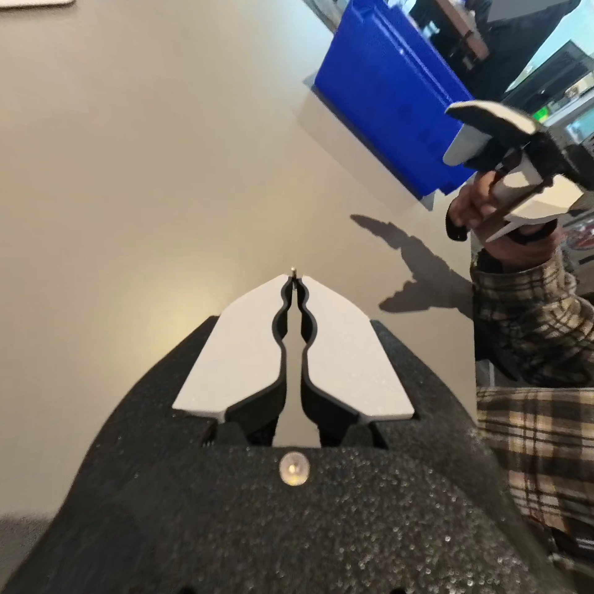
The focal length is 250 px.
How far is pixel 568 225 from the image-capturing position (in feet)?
8.156

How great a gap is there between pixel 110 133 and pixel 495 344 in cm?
58.2

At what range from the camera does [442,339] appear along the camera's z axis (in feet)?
1.047

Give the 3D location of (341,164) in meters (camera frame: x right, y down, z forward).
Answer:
(0.061, -0.183, 0.344)

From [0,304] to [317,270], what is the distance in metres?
0.214

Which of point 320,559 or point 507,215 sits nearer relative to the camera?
point 320,559

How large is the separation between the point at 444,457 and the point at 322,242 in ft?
0.768

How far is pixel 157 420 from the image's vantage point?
0.061 meters

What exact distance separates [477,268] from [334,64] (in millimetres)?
360

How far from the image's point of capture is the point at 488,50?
128.9cm

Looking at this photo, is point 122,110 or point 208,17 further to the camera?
point 208,17

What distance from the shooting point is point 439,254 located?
1.314ft

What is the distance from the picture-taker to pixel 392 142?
1.319 feet

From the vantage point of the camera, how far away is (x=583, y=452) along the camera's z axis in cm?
26.1

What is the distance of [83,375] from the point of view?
0.134 meters

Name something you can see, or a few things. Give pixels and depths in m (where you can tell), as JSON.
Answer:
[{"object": "plaid sleeve", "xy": [527, 321], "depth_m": 0.352}, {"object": "thin metal screw", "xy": [293, 272]}, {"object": "blue bin", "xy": [385, 96], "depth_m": 0.360}]

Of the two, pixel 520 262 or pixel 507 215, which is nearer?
pixel 507 215

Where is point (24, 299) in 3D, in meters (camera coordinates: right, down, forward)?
(-0.145, 0.002, 0.132)
